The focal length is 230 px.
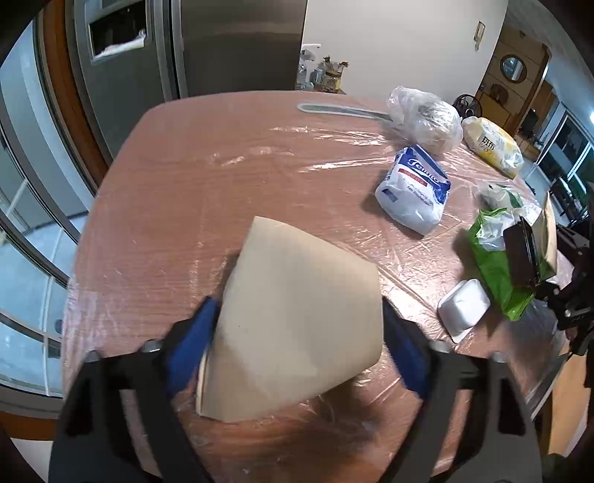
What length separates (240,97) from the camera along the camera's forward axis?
255 mm

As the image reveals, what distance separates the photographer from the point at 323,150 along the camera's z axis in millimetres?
202

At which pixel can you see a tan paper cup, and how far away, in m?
(297, 319), 0.085 m

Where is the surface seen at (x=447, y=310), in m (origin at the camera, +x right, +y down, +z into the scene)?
(0.101, 0.045, 0.122)

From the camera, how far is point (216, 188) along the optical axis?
0.162 m

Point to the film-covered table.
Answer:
(222, 167)

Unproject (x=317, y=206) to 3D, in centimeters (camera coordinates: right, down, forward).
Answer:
(1.6, -2.7, 16.3)

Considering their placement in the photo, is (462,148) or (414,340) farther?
(462,148)

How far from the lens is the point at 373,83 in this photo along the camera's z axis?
4.513 feet

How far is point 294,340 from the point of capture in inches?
3.21

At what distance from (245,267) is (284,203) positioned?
0.229 ft

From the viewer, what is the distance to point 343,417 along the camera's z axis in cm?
9.1

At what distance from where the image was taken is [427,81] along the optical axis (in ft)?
4.459

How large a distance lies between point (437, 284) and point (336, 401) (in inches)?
4.14

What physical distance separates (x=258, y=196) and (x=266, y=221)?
0.054 m

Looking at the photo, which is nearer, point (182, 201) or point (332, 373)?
point (332, 373)

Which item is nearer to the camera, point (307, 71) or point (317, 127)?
point (317, 127)

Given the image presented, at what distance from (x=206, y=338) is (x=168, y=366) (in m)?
0.029

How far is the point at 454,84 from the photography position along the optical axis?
1.350m
